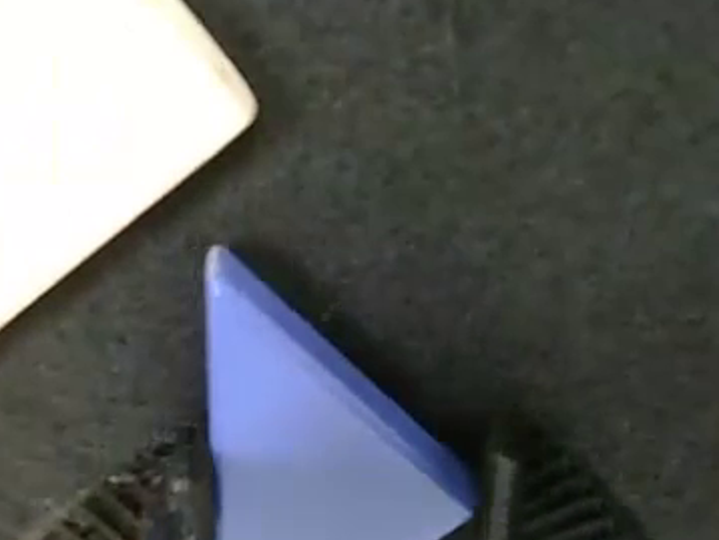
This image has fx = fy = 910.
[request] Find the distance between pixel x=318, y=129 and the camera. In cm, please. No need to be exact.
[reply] approximately 10 cm
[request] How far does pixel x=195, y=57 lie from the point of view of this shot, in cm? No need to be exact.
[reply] approximately 10 cm
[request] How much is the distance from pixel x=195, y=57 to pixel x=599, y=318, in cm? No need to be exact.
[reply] approximately 6 cm
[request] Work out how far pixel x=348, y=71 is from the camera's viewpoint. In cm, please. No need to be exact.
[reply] approximately 10 cm
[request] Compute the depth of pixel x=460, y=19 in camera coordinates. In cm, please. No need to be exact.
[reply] approximately 10 cm
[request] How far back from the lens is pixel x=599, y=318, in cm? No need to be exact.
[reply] approximately 11 cm
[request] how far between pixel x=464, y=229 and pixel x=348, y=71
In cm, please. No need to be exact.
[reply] approximately 2 cm
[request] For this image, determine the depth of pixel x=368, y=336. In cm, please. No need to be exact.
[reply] approximately 11 cm
